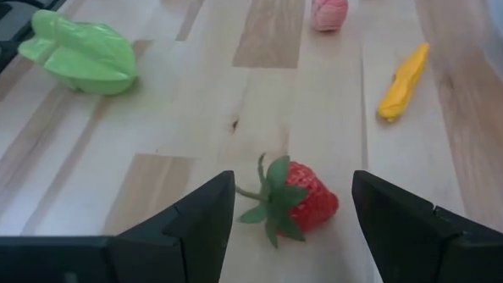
Q1. Estimate the distance between the camera and the strawberry @ (x=292, y=202). [mm] Number only.
A1. 110

Q2. For alignment with the strawberry @ (x=292, y=202), how should the TCP move across and up or down in its own frame, in mm?
A2. 1 to the left; 8 down

